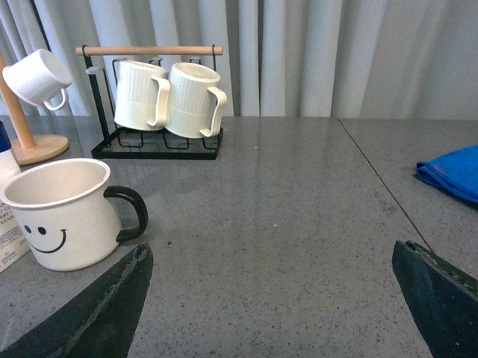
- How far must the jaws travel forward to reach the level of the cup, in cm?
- 12.5cm
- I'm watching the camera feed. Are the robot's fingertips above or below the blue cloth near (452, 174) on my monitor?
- below
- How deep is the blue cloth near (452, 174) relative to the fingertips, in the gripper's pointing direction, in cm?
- 28.2cm
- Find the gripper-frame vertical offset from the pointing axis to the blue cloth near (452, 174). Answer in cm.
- 12.3cm down
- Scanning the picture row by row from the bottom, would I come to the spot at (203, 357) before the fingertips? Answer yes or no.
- yes
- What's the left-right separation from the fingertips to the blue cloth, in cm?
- 28.4cm to the right
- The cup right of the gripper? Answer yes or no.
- no
